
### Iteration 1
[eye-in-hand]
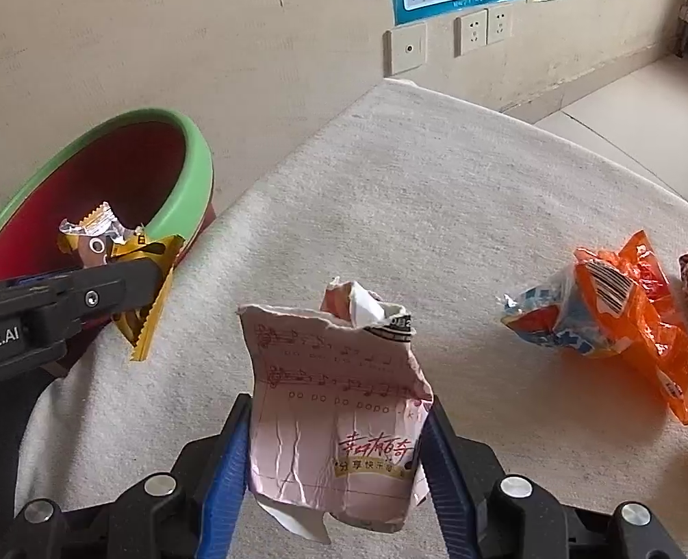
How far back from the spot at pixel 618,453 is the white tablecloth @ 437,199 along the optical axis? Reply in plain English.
By about 10.9 cm.

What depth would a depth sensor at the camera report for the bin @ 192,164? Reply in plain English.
Close to 27.8 cm.

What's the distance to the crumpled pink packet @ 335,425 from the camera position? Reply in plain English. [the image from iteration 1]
Roughly 10.0 cm from the viewpoint.

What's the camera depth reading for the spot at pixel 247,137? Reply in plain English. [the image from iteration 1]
The spot at pixel 247,137 sits about 59.0 cm away.


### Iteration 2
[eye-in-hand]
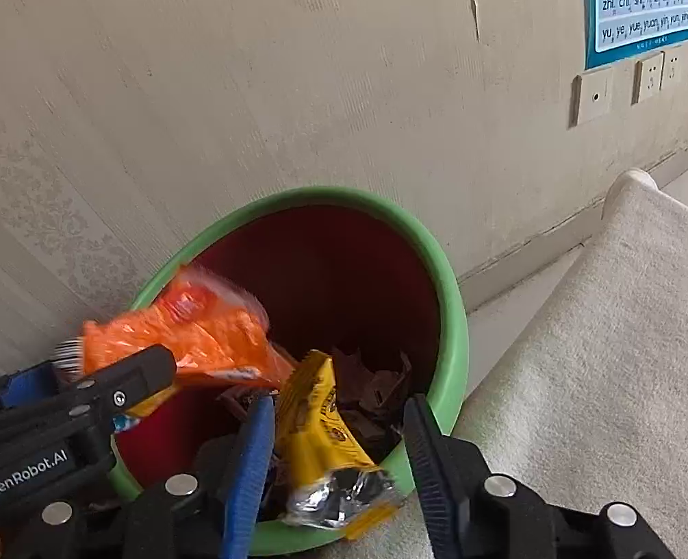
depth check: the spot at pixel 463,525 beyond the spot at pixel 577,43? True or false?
False


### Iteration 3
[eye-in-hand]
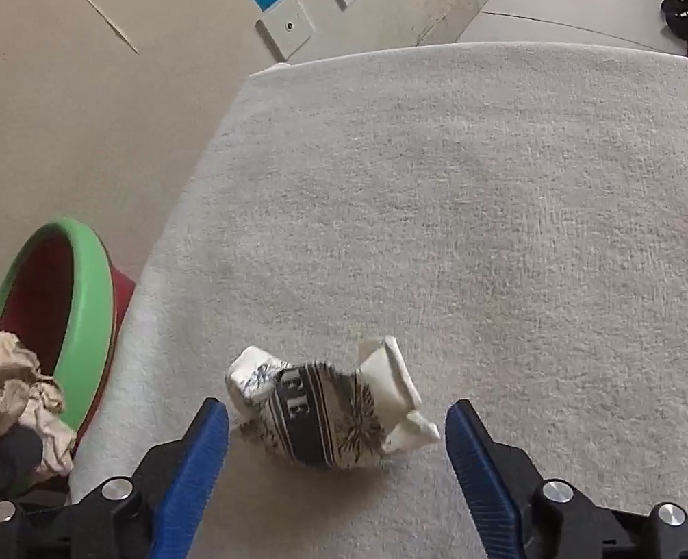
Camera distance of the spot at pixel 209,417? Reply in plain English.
Approximately 10.3 cm.

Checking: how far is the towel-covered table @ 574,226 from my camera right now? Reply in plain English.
I'd say 16.5 cm.

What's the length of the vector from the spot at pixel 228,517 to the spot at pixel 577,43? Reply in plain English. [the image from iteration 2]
Around 60.6 cm.


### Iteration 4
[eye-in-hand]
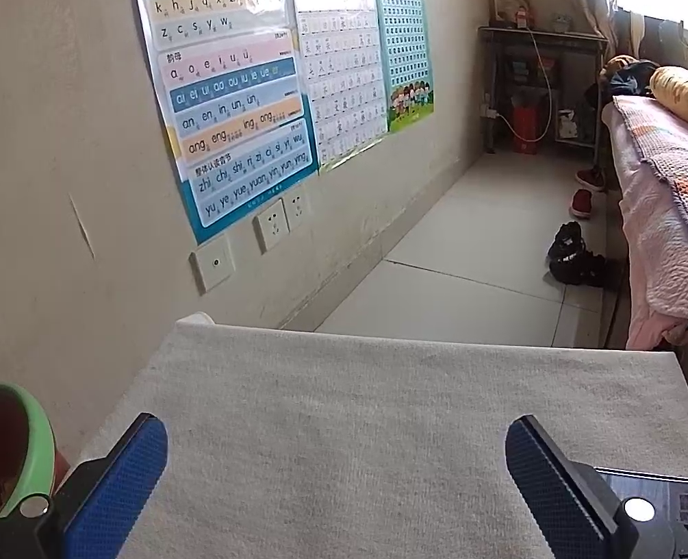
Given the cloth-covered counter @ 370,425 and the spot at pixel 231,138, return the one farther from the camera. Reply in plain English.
The spot at pixel 231,138 is more distant.

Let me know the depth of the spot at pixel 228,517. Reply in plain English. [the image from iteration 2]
The spot at pixel 228,517 sits about 7.1 cm away.

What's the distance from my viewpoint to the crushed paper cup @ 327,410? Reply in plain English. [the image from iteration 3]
It's 13.1 cm away.

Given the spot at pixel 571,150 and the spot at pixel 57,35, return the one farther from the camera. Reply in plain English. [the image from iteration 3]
It would be the spot at pixel 57,35.

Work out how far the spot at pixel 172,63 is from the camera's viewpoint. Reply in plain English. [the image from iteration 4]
Looks like 58.9 cm.

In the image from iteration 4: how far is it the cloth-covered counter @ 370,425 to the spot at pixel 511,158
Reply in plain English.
Straight line: 214.8 cm.

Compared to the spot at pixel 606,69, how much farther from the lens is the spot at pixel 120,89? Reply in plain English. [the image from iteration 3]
My estimate is 24.0 cm.

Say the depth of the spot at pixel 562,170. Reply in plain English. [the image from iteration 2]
I'd say 59.4 cm.

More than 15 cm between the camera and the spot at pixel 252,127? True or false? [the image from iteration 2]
True

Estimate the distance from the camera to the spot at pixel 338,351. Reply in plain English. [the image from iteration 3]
It's roughly 18.3 cm from the lens.

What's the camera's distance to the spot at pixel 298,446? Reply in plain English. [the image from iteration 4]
Estimated at 30.0 cm.

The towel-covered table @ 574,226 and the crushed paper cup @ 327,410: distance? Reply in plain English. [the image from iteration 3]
Around 13.0 cm, point to point.

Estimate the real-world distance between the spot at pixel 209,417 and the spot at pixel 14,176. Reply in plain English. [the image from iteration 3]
Looks like 46.6 cm.

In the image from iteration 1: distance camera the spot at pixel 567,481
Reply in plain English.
I'd say 16.4 cm.

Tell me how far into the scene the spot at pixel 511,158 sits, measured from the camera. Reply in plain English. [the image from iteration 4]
210.5 cm or so.

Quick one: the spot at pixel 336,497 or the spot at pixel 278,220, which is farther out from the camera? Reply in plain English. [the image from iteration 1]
The spot at pixel 278,220 is farther.

